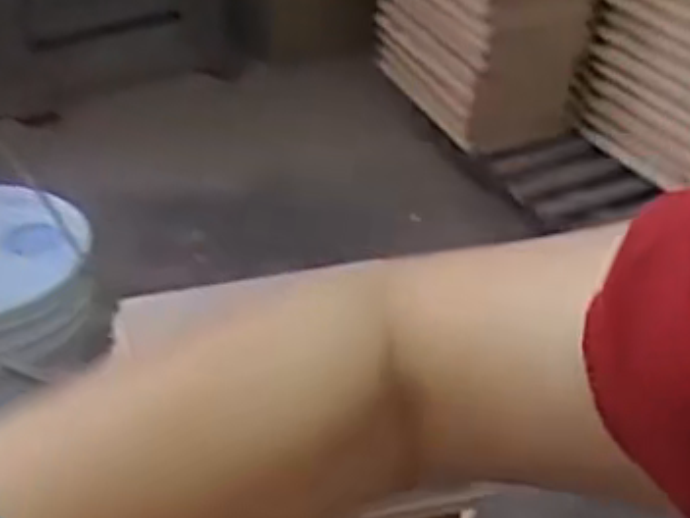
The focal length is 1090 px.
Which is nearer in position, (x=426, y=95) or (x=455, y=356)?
(x=455, y=356)

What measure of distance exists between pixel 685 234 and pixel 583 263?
0.080 m

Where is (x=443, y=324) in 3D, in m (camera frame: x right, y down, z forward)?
(0.032, 0.021, 0.352)

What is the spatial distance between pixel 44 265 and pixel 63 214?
0.069m

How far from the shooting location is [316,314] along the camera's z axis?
35.5 cm

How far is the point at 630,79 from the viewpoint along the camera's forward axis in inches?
88.34

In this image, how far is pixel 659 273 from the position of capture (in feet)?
0.867

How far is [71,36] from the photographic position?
267.2cm

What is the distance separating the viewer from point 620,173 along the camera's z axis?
82.16 inches

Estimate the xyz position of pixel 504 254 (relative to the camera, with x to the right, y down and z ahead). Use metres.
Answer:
(0.051, -0.001, 0.354)

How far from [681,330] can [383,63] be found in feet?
6.886

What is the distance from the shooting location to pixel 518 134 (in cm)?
212.3

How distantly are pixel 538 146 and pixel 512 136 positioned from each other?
64 mm

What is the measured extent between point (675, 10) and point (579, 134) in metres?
0.334

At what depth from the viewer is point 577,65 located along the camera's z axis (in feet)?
7.106

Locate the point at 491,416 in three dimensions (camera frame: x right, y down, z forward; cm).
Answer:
(4.9, 5.3, 36.3)

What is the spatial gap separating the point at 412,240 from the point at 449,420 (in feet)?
5.533

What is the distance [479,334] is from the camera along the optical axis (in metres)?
0.353

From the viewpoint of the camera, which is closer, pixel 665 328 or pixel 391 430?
pixel 665 328

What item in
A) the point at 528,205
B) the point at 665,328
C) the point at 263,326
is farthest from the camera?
the point at 528,205

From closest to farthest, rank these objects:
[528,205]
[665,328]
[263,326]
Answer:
[665,328] → [263,326] → [528,205]

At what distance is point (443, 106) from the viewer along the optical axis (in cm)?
226.1

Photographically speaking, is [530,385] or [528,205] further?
[528,205]
